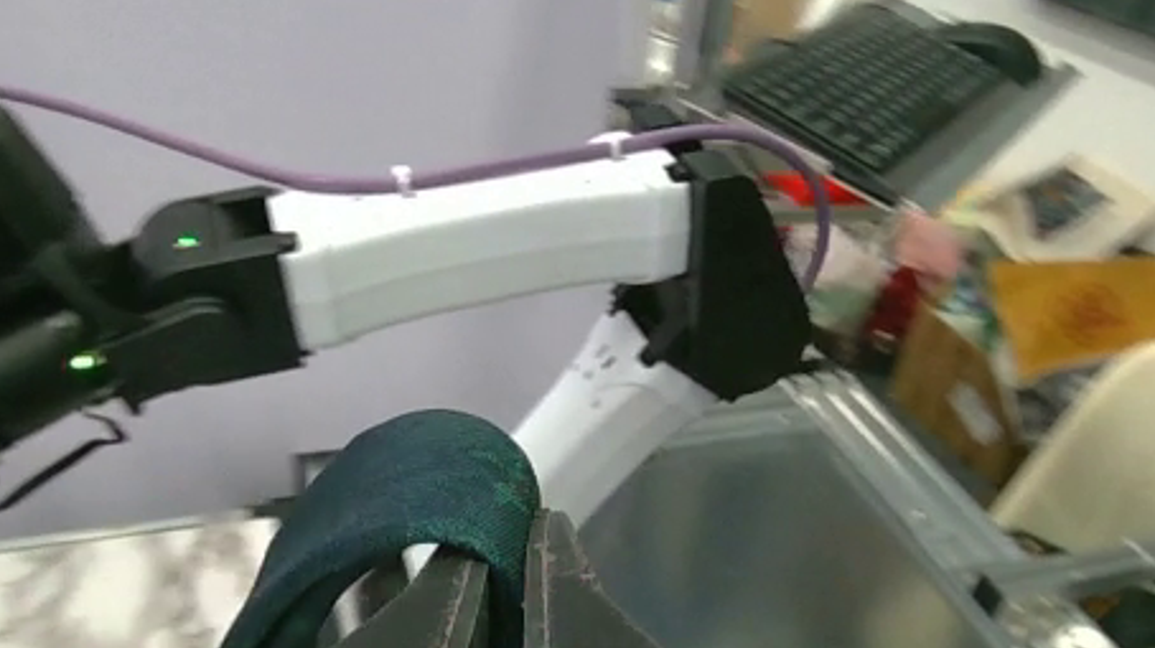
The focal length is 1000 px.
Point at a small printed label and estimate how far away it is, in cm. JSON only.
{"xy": [965, 400], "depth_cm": 232.1}
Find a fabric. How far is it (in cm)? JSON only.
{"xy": [433, 476], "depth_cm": 14.3}
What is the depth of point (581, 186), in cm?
43.6
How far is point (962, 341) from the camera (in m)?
2.302
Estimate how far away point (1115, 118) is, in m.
2.259
